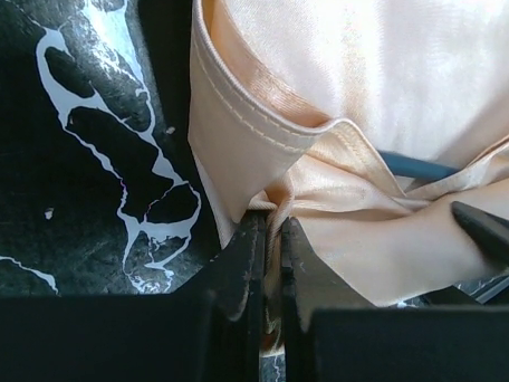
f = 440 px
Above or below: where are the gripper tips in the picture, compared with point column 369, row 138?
below
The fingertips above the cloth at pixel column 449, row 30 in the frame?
no
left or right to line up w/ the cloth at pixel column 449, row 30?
right
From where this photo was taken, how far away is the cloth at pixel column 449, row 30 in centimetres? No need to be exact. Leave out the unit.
18
